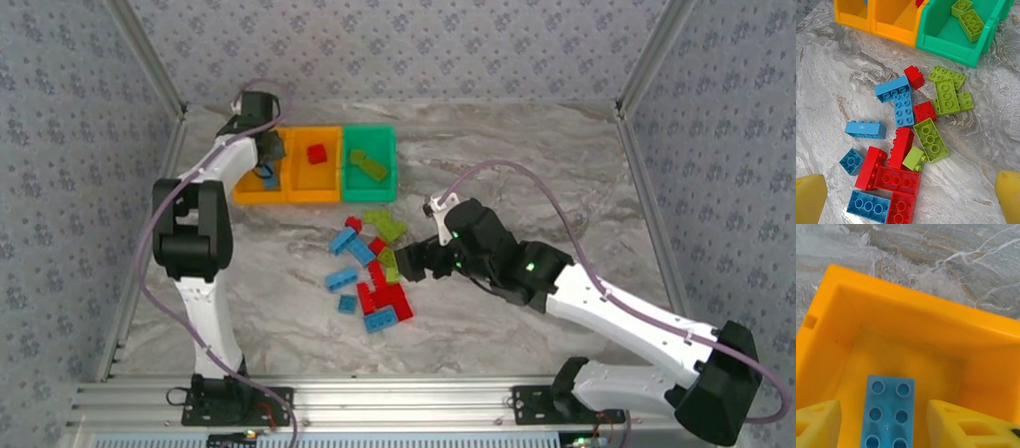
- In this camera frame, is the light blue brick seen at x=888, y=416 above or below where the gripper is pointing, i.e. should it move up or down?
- Down.
